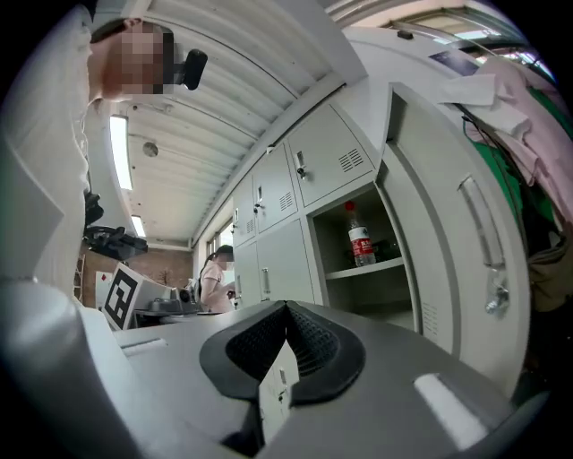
(1) Along the viewing direction, how far away is the surface at (277, 106)? Roughly is fine.
Solution: approx. 4 feet
(2) How far away from the viewer does the surface at (230, 179) sit? Roughly is fine.
Solution: approx. 6 feet
(3) How far do you reckon the surface at (175, 283) is from the surface at (230, 179)? Roughly is fine.
Solution: approx. 12 feet
(4) What's the depth of the surface at (175, 283) in this frame? Roughly is fine.
Solution: approx. 11 feet
(5) If I'm looking through this camera, how far away is the surface at (242, 212)? Roughly is fine.
Solution: approx. 3 feet
(6) The surface at (337, 114) vs the surface at (180, 199): is the first one farther from the camera?
Solution: nope
(7) Length of the straight line joining the surface at (180, 199) and the surface at (277, 106)? Roughly is fine.
Solution: approx. 8 feet
(8) I need the actual distance from the surface at (166, 240) to the surface at (337, 114), not the on-screen one. Roughly is fine.
Solution: approx. 17 feet
